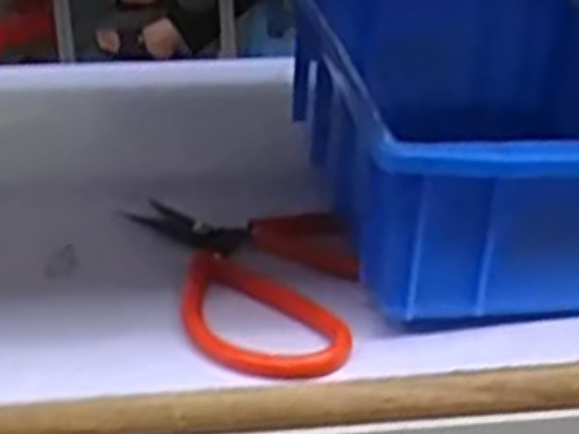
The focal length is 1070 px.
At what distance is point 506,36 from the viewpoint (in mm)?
491

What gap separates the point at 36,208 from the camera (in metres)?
0.61

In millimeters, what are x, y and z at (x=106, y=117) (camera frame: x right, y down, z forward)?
(-100, -54, 597)

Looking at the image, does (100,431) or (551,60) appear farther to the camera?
(551,60)

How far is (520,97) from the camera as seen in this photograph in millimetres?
501

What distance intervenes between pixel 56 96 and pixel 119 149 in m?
0.04

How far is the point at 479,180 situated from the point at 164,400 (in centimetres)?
11.5

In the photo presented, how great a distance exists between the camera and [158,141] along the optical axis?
0.59 meters

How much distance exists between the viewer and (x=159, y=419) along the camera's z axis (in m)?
0.33

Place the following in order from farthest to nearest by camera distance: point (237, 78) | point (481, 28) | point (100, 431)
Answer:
point (237, 78) > point (481, 28) > point (100, 431)

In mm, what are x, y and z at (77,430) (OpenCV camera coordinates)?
(-62, 63, 325)

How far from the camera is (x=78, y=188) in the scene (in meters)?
0.61

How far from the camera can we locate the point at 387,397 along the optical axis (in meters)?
0.33

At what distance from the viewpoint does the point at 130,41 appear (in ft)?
9.26

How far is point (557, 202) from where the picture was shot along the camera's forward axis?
0.33 m

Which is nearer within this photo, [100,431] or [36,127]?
[100,431]

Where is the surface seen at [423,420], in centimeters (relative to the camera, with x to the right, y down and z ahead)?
(4.2, 6.3, 33.3)

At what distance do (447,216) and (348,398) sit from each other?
64 mm

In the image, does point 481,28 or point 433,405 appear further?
point 481,28

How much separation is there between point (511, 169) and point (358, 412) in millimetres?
88

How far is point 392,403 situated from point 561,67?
0.716 feet

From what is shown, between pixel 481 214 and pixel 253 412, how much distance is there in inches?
3.61

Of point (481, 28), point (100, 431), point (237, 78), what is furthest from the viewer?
point (237, 78)
